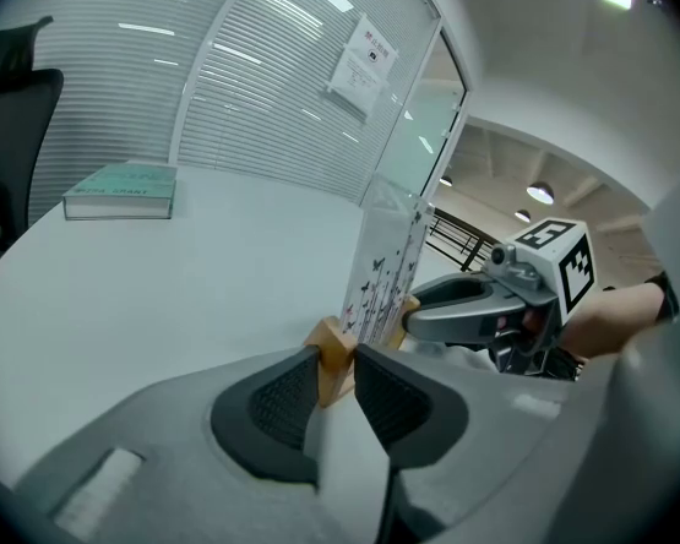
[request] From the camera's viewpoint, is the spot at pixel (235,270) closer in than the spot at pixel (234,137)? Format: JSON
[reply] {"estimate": true}
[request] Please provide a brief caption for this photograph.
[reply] Grippers holding a clear butterfly-patterned panel
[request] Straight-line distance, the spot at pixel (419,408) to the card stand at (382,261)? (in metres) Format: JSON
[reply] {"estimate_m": 0.073}
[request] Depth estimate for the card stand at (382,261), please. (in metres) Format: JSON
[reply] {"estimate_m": 0.102}
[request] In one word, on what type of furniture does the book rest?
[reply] Table
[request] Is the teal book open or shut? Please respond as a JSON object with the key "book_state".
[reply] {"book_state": "shut"}
